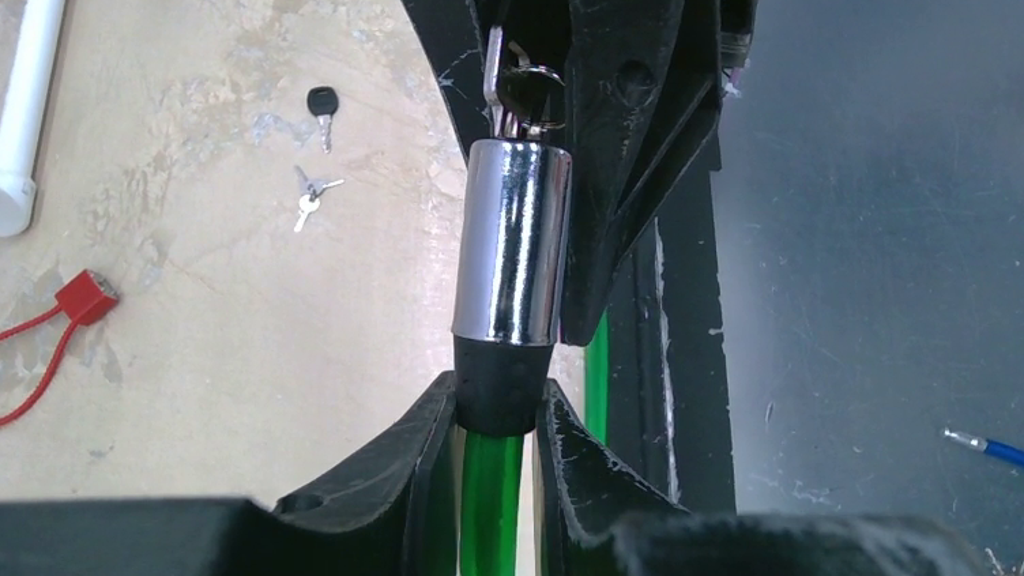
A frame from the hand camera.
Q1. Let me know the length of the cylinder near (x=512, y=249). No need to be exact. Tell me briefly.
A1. Roughly 4 centimetres at its longest.

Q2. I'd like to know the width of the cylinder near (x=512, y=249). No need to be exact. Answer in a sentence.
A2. My estimate is 2 centimetres.

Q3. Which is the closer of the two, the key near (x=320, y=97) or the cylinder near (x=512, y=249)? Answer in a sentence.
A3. The cylinder is nearer.

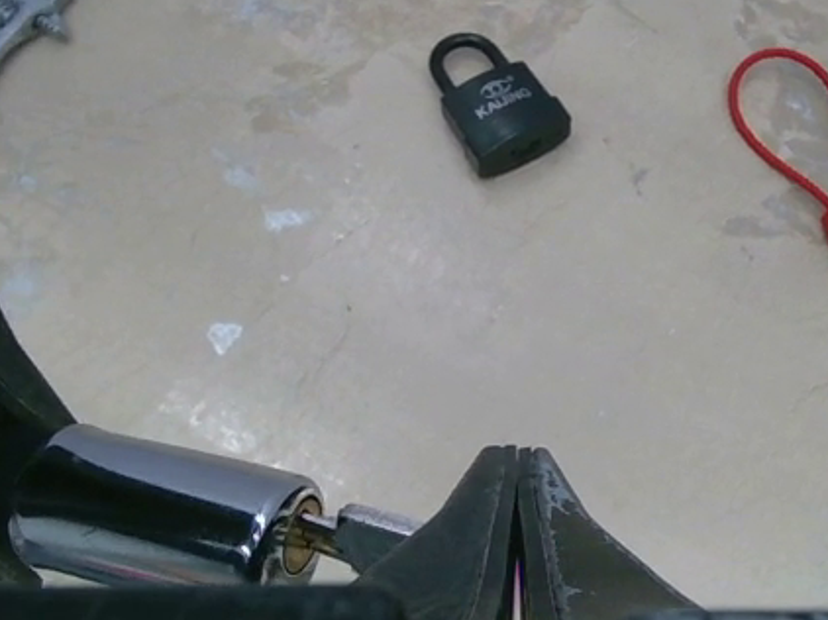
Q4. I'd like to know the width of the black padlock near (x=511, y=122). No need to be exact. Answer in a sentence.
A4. My estimate is 5 centimetres.

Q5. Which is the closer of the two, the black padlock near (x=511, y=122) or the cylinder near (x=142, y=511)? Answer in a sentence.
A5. The cylinder is nearer.

